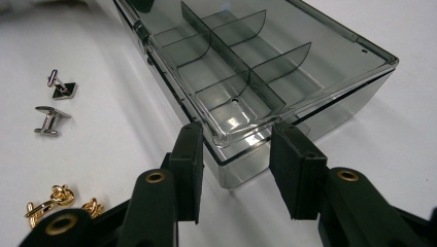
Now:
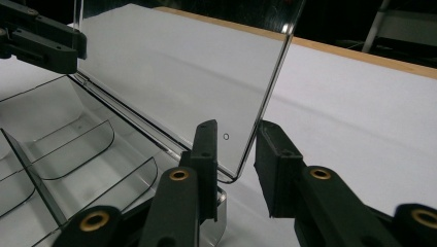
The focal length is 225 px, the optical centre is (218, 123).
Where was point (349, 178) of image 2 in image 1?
out of view
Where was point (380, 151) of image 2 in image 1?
out of view
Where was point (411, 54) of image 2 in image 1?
out of view
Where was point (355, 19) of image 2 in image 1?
out of view
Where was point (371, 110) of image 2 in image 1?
out of view
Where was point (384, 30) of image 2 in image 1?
out of view
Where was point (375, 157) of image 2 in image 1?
out of view
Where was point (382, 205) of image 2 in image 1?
out of view
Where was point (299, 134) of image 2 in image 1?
[408, 61]
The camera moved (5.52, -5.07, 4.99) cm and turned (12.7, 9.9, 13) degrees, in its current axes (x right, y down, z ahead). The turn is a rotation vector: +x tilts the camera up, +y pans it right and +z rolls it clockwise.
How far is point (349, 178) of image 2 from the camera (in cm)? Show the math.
In image 1: out of view, so can't triangulate
Estimated depth ≈ 15.7 cm
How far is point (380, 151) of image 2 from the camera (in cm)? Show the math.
In image 1: out of view, so can't triangulate
Estimated depth ≈ 17.3 cm
